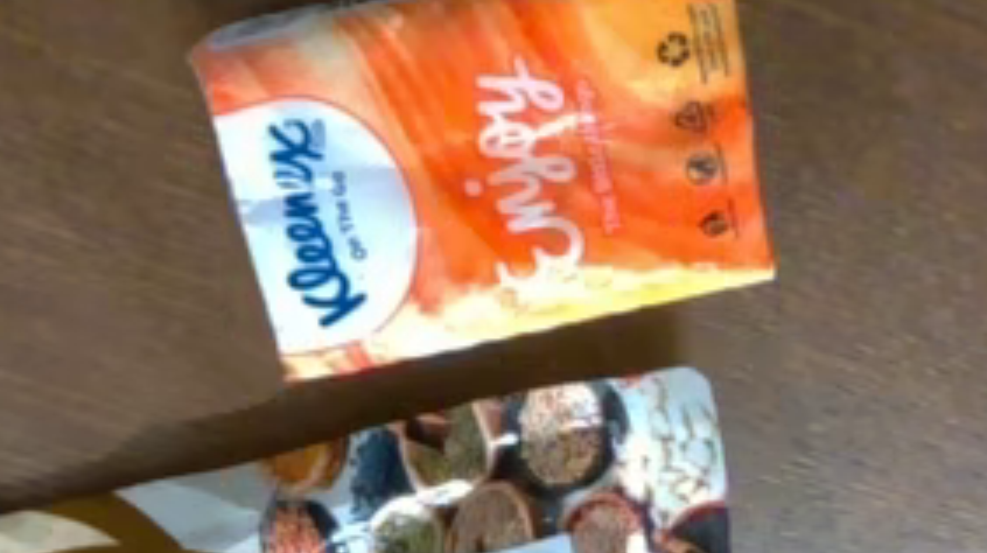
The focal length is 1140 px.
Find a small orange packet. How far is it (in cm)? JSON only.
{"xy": [488, 127], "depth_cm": 15.7}
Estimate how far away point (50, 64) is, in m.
0.185
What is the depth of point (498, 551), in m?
0.189
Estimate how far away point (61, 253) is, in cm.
19.4
